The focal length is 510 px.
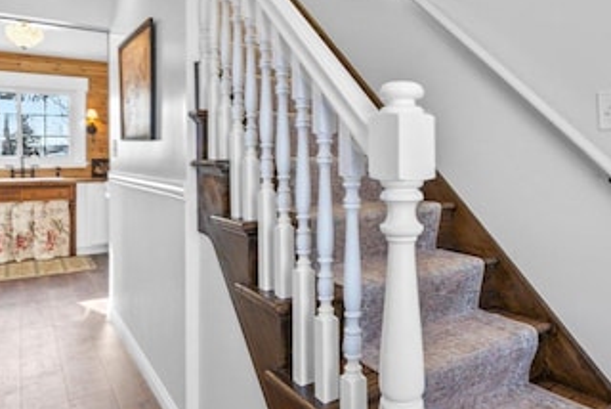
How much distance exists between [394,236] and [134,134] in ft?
8.14

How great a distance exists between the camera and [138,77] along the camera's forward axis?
2951 mm

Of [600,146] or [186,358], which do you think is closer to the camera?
[600,146]

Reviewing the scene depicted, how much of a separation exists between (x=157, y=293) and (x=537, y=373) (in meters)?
1.82

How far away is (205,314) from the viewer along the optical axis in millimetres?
2141

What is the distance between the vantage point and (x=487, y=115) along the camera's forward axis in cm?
173

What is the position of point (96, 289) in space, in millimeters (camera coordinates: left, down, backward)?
(1817, 719, -4952)

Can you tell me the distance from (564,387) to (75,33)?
19.5 feet

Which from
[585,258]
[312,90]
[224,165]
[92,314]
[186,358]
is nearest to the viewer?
[312,90]

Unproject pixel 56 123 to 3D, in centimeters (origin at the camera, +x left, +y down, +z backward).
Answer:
(304, -105, -674)

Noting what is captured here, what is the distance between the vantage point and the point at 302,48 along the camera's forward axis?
119 cm

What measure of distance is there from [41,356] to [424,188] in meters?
2.62

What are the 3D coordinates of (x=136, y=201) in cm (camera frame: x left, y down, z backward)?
(94, -4, -309)

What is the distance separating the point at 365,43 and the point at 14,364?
271 centimetres

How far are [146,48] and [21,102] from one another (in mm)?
4534

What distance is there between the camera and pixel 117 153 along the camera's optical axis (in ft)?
11.7

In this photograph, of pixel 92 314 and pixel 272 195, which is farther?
pixel 92 314

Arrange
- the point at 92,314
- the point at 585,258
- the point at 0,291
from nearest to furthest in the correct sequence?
the point at 585,258 < the point at 92,314 < the point at 0,291

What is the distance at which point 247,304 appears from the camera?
62.5 inches

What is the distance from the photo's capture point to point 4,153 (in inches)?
257

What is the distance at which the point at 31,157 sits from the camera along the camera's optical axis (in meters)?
6.64

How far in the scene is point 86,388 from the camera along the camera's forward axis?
115 inches

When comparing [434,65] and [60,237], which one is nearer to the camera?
[434,65]
